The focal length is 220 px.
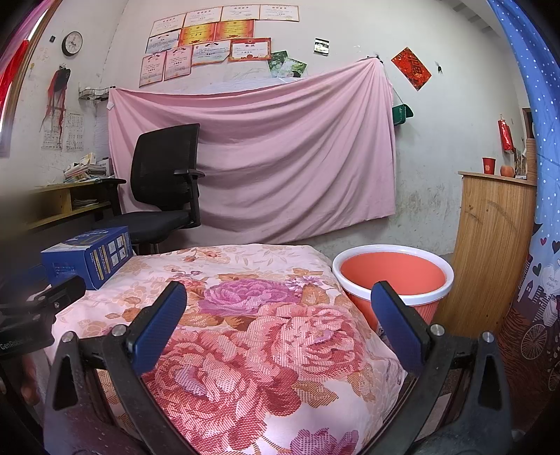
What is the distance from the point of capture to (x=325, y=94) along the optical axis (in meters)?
1.12

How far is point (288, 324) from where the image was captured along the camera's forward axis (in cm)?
20.9

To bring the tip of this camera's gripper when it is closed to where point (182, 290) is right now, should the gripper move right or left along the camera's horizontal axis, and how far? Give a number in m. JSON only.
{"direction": "left", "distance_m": 0.051}

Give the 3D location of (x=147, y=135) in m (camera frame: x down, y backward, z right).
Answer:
(-0.521, -1.034, -0.773)

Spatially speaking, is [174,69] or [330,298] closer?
[330,298]

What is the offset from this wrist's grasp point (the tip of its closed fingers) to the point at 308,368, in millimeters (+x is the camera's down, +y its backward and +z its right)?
(82, -16, 24)

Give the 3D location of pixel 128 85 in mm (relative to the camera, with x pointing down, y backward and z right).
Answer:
(-978, -1011, -1055)

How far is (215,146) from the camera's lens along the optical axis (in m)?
1.15

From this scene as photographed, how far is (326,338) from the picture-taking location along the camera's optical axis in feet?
0.61

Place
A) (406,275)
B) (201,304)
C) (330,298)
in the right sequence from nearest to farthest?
(201,304), (330,298), (406,275)

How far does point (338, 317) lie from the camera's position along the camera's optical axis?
23.2 cm

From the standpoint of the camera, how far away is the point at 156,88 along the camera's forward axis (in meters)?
1.05

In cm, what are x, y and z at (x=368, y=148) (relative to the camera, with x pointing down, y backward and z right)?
(-45.7, -117.9, 56.4)

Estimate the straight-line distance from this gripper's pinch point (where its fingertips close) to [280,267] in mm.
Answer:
293

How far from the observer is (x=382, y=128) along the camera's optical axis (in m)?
1.15

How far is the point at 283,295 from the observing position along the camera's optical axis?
281 millimetres

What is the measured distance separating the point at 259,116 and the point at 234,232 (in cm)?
69.1

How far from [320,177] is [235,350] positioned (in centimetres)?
115.0

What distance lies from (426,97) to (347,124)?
33.53 inches

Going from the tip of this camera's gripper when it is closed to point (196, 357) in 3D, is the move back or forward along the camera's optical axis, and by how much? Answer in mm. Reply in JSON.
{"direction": "forward", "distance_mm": 22}

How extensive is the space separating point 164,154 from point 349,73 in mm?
1242

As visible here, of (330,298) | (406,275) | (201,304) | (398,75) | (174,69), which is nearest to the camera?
(201,304)

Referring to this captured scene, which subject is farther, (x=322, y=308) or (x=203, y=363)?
(x=322, y=308)

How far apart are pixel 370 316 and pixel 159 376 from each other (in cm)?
32.5

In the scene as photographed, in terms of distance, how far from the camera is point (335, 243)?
4.462 feet

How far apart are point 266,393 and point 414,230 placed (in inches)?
65.06

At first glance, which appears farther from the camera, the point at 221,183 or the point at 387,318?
the point at 221,183
